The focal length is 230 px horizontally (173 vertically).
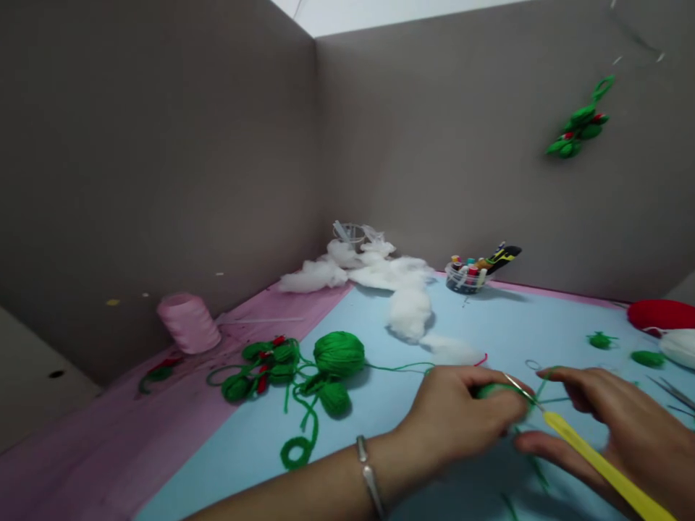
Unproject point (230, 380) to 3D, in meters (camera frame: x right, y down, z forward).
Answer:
(-0.134, 0.185, 0.273)

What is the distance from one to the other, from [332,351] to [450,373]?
138 mm

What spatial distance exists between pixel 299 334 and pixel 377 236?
13.69 inches

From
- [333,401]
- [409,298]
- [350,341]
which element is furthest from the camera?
[409,298]

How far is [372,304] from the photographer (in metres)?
0.452

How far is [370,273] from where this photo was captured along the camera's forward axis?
19.68 inches

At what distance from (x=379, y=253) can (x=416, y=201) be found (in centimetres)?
21.5

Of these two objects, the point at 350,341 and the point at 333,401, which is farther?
the point at 350,341

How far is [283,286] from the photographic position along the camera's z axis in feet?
1.502

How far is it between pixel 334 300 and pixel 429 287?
21.9 cm

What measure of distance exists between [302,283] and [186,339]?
0.205 m

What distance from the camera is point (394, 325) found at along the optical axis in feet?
1.179

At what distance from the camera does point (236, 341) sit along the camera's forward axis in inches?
14.12

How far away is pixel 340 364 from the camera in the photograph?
273mm

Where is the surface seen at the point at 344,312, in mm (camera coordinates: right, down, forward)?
(-4, 130, 432)

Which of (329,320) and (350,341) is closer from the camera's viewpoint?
(350,341)

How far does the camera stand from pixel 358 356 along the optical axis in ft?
0.917

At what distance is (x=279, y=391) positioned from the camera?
0.279 metres

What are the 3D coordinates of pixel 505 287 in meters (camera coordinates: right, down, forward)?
(0.378, 0.086, 0.519)

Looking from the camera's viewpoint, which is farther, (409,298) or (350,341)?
(409,298)

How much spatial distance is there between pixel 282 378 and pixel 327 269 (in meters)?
0.256

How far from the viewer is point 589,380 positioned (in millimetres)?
158

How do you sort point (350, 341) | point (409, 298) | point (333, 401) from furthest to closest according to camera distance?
point (409, 298) → point (350, 341) → point (333, 401)
